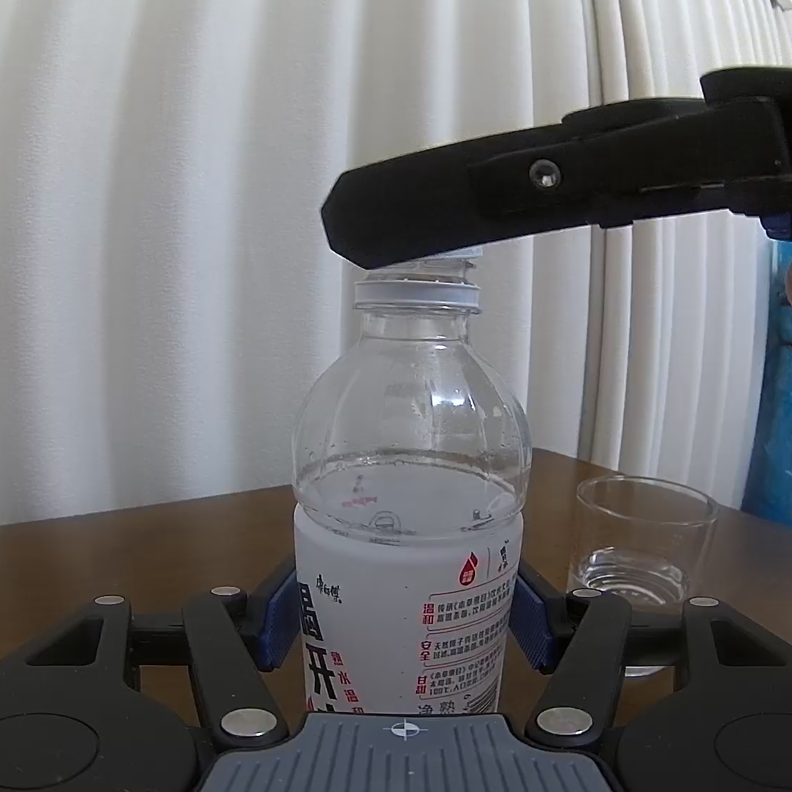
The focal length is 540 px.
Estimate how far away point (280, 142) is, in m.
0.439
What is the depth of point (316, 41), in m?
0.417
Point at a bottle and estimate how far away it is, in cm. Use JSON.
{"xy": [412, 448], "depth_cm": 11.0}
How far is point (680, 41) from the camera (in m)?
0.700
